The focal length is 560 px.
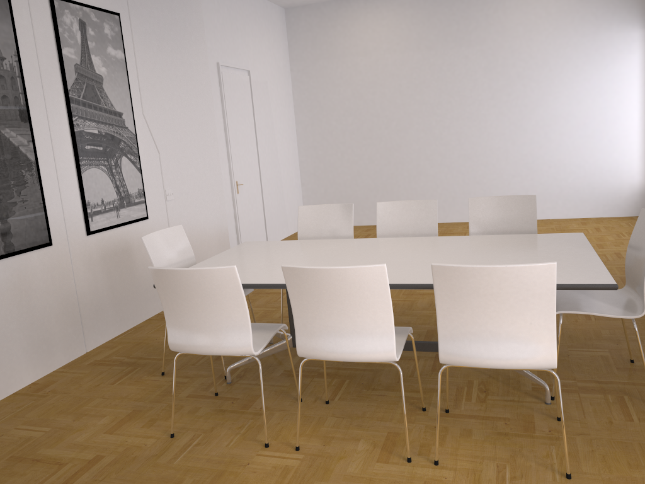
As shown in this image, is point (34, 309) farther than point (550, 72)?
No

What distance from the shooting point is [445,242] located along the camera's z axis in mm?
3640

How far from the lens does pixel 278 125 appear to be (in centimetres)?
843

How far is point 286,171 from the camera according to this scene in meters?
8.68

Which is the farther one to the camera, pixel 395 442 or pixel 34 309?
pixel 34 309

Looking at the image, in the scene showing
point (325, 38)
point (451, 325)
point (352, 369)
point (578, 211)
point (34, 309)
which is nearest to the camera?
point (451, 325)

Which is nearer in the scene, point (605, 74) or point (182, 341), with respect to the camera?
point (182, 341)

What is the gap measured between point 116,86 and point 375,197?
4.98 metres

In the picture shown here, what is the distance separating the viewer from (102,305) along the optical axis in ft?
14.7

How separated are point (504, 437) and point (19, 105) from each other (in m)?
3.59

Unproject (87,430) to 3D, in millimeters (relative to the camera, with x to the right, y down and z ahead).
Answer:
(-1294, 1099, 3072)

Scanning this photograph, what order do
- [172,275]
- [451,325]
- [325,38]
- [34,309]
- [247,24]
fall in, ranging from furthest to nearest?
[325,38] > [247,24] > [34,309] > [172,275] > [451,325]

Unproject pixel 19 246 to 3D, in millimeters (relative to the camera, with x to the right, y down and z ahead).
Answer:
(-2015, 109, 3718)

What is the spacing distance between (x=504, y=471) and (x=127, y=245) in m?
3.54

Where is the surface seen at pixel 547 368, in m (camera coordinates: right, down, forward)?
(0.94, 0.58, 2.33)

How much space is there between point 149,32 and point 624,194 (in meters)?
6.51

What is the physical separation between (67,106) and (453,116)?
5.70 metres

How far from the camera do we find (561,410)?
2310 millimetres

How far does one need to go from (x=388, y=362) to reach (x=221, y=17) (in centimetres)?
556

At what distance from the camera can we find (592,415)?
9.07 feet

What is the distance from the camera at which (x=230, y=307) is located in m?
2.67

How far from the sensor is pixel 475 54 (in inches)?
317

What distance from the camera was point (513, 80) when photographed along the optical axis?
7954mm
